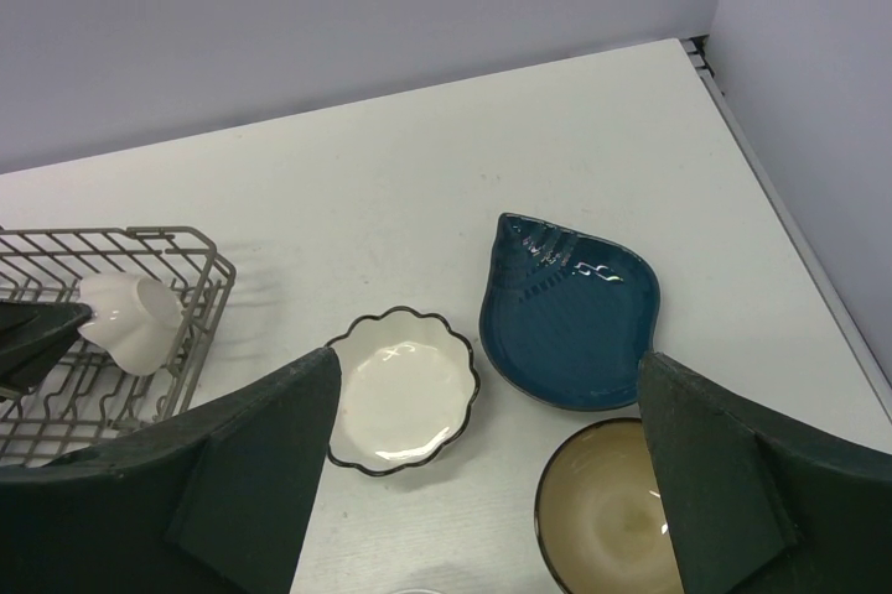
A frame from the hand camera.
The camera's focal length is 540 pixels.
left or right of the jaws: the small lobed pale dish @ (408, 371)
Left.
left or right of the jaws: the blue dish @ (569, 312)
Right.
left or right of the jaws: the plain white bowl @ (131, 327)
Left.
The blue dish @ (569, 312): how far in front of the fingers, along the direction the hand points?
21.4cm.
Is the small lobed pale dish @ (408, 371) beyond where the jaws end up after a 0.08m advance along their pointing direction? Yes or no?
Yes.
